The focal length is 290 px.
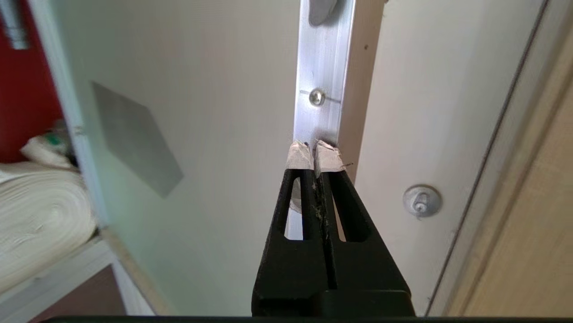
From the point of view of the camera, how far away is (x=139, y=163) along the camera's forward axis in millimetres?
423

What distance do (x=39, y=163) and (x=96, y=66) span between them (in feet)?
0.97

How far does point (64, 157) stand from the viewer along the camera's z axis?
0.59 metres

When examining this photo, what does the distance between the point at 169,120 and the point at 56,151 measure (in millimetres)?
412

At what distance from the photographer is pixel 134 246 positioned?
1.776ft

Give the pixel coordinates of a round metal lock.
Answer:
[422,200]

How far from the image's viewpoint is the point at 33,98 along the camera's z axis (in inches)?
23.36

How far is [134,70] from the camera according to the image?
1.169ft

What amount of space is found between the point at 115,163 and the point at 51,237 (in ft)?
0.84

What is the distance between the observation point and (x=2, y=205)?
1.643 feet

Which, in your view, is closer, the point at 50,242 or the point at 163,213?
the point at 163,213

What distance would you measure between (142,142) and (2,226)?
1.159ft

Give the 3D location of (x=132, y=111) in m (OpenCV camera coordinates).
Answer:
(-0.211, -0.067, 0.388)

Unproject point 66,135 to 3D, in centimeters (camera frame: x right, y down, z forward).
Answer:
(-47.4, -5.5, 60.8)

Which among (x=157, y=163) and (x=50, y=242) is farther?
(x=50, y=242)

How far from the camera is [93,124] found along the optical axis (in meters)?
0.49

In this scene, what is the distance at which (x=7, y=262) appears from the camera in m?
0.52
